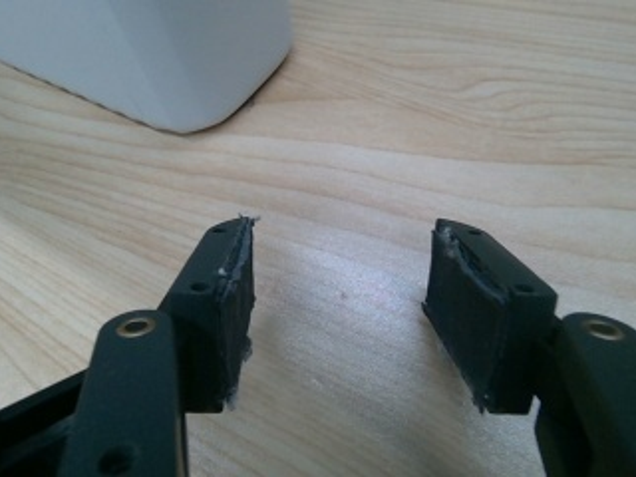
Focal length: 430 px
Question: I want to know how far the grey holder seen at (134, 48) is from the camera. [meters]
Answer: 0.120 meters.

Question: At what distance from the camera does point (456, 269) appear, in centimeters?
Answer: 8.5 centimeters.

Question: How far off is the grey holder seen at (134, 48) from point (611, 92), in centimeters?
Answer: 15.3 centimeters.

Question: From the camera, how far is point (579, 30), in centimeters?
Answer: 16.5 centimeters.

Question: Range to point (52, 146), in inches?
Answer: 6.2 inches.

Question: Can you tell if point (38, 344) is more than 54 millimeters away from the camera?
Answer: Yes.

